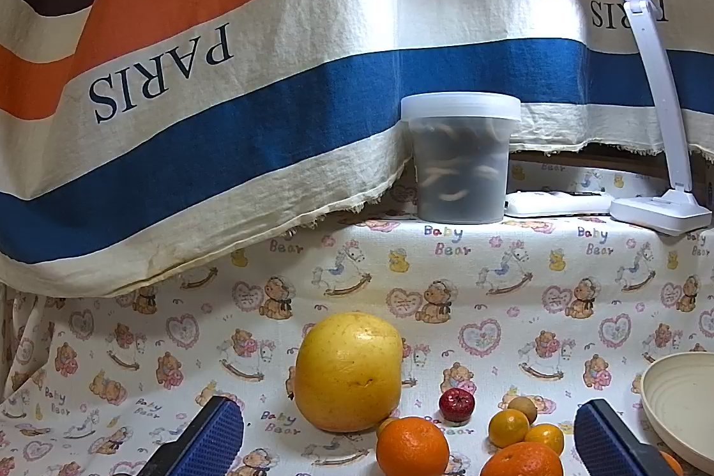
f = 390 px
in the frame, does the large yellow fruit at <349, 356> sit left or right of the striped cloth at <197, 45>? right
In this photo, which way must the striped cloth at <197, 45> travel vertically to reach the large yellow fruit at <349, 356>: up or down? down
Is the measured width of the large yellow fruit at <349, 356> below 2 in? no
